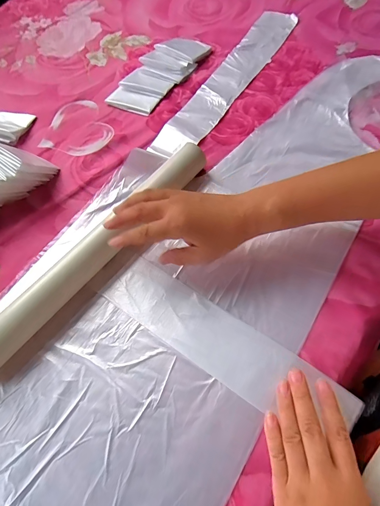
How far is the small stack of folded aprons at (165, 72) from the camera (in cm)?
49.9
